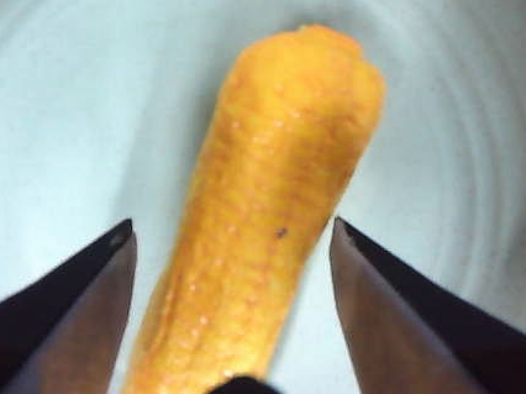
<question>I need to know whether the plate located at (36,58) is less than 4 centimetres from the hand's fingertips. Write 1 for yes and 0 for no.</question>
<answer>0</answer>
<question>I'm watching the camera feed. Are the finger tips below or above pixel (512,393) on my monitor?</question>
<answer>above</answer>
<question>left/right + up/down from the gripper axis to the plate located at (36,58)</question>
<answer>left 5.7 centimetres, up 3.2 centimetres</answer>
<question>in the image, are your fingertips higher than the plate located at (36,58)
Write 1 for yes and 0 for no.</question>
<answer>0</answer>
